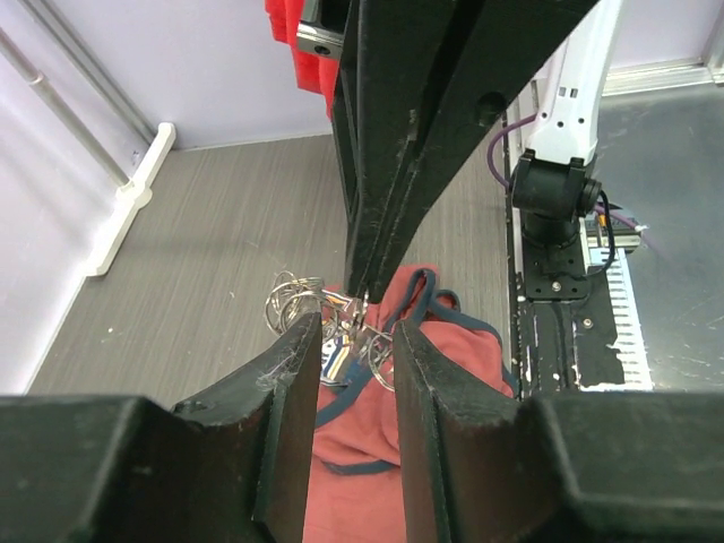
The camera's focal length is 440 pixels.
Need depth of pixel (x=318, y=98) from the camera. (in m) Looks like 0.80 meters.
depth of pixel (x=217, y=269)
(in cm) Estimated at 70 centimeters.
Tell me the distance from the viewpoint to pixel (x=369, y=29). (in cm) 10 centimeters.
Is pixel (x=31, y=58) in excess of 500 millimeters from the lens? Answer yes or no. Yes
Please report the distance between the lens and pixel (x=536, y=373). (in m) Looks like 0.49 meters.
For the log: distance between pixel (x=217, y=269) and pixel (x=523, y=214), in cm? Looks like 46 centimeters.
